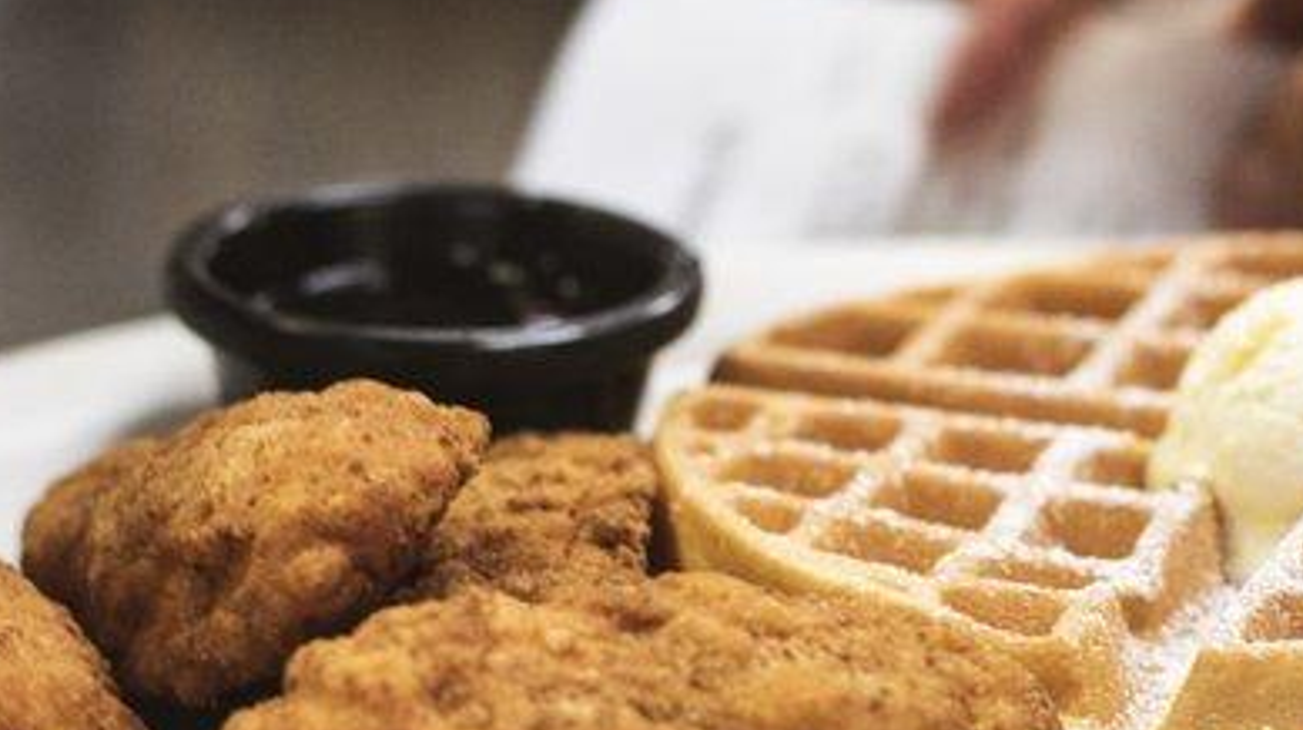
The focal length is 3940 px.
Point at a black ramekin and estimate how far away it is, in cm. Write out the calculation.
Position in the image: (423, 262)
Opposite edges: (169, 276), (691, 316)
Size in pixels = √((691 - 169)² + (316 - 276)²) = 524 px
True size ≈ 6.8 cm
Depth = focal length · true size / size in pixels = 3940 · 6.8 / 524 = 51.1 cm
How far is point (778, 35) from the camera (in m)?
0.740
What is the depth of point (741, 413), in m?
0.509
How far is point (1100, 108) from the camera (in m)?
0.675
